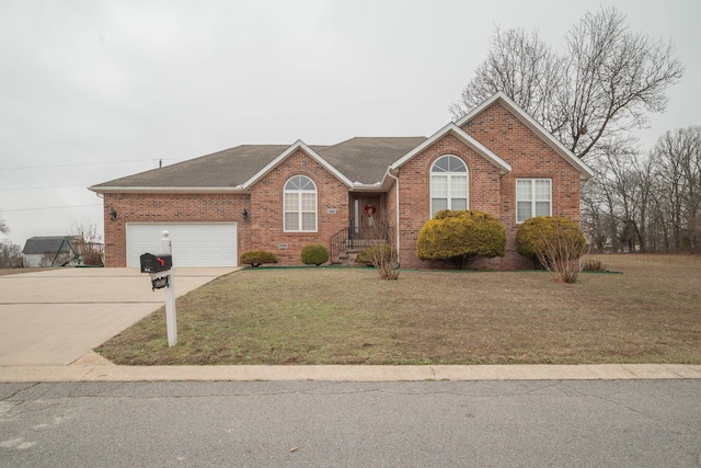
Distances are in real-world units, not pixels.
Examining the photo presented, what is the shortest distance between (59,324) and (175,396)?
405 centimetres

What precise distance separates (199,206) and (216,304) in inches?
422

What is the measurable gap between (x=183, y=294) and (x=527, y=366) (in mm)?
7204

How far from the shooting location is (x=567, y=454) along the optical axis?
2.81m

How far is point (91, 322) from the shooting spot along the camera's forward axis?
6.70 m

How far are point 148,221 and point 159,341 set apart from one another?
13583 mm

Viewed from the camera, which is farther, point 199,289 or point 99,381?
point 199,289

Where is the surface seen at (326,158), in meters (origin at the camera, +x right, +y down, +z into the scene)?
(-1.18, -3.80, 20.55)

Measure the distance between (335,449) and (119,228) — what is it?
17.8 m

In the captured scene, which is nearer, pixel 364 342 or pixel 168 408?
pixel 168 408

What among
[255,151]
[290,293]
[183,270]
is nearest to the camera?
[290,293]

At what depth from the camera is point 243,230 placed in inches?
696

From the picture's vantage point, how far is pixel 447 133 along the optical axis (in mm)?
14961

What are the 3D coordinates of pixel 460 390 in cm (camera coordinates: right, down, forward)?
(107, 153, 399)

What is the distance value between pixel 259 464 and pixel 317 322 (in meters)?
3.79

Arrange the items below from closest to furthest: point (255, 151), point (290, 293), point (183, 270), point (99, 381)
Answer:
1. point (99, 381)
2. point (290, 293)
3. point (183, 270)
4. point (255, 151)

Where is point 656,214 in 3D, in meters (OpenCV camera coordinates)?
(27.92, -1.80, 37.31)

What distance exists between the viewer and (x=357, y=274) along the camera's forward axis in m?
12.4

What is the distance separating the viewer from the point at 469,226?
44.4 feet

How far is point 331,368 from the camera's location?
4582 mm

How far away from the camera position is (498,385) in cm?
414

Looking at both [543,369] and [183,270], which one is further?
[183,270]

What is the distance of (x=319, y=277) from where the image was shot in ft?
37.9
